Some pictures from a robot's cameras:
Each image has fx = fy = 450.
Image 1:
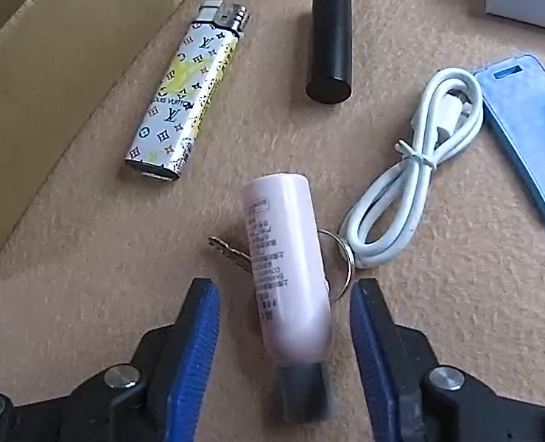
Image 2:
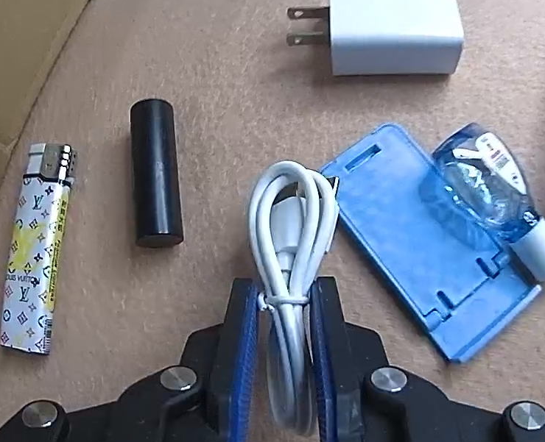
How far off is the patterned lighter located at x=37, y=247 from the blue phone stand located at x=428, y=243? In the real scene, the blue phone stand located at x=428, y=243 and the patterned lighter located at x=37, y=247 are separated by 13.7 cm, point to point.
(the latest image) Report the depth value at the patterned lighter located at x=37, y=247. The patterned lighter located at x=37, y=247 lies at roughly 15.3 cm from the camera.
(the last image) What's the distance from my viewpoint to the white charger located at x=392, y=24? The camera is separated from the white charger located at x=392, y=24 by 14.0 cm.
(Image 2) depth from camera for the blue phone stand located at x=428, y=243 Seen from the camera, the blue phone stand located at x=428, y=243 lies at a depth of 13.7 cm.
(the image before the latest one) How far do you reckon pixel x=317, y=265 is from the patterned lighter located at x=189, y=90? The Euclidean distance from pixel x=317, y=265 to the patterned lighter located at x=189, y=90 measures 8.4 cm.
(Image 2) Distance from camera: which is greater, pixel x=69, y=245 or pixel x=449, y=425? Measured from the camera, the farther of pixel x=69, y=245 and pixel x=449, y=425 is pixel x=69, y=245.
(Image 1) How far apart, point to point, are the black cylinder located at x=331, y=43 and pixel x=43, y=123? The straight-line distance between the black cylinder located at x=331, y=43 and pixel x=43, y=123 is 11.2 cm.
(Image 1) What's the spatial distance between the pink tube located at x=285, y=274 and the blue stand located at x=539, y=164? The distance separating the pink tube located at x=285, y=274 and the blue stand located at x=539, y=164 is roughly 9.8 cm.
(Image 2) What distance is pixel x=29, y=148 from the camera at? The estimated depth of pixel x=29, y=148 from the camera is 17.8 cm.
